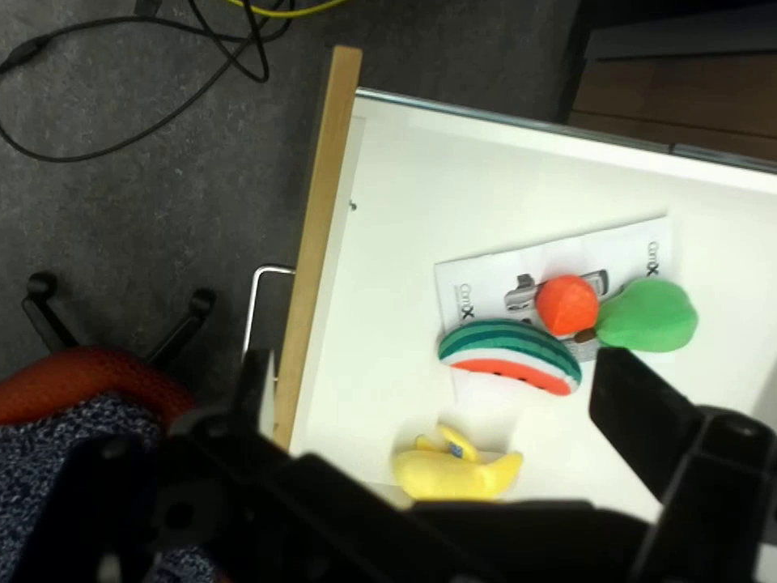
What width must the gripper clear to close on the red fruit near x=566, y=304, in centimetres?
approx. 5.1 centimetres
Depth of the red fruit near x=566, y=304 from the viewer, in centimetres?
approx. 50.7 centimetres
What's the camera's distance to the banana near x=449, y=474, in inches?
approx. 22.6 inches
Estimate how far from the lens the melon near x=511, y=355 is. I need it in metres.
approx. 0.512 metres
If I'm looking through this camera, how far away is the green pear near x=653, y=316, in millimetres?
approx. 503 millimetres
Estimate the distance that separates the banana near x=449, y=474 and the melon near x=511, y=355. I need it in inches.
approx. 5.6 inches
